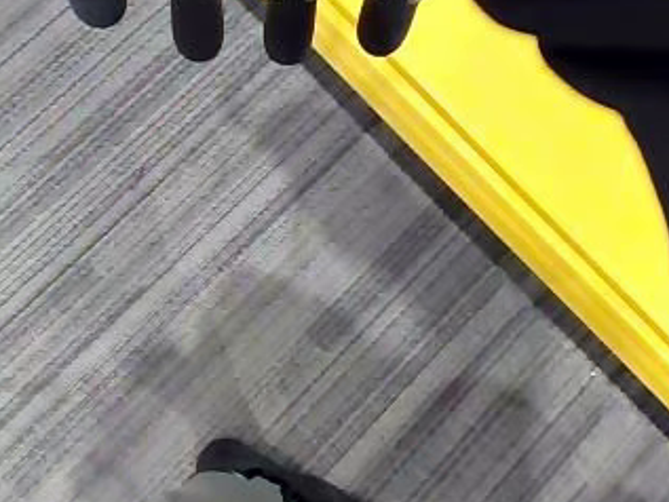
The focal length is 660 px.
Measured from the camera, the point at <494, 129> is 0.469 m away.
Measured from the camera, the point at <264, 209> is 0.644 m away.
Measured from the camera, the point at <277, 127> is 0.654 m away.
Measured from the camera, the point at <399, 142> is 0.672 m away.
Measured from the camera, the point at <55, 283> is 0.604 m away.
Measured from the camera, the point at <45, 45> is 0.624 m away.
